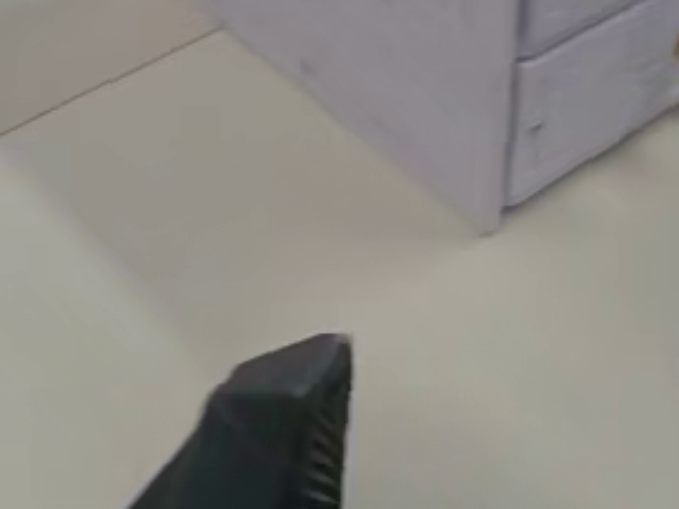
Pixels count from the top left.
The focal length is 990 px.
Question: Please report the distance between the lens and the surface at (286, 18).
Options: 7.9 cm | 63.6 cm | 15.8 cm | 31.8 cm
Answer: 31.8 cm

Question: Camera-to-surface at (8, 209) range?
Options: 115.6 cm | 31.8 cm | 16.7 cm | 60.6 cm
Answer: 31.8 cm

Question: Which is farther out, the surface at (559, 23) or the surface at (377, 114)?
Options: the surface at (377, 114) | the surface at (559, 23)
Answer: the surface at (377, 114)

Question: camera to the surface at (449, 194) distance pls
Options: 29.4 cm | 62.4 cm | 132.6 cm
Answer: 29.4 cm

